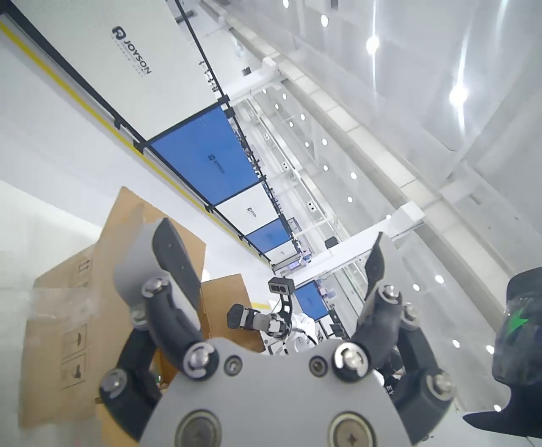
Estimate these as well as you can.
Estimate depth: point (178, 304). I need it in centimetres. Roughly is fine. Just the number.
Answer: 8
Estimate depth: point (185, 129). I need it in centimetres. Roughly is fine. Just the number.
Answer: 229
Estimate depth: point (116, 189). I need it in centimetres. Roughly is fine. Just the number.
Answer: 160
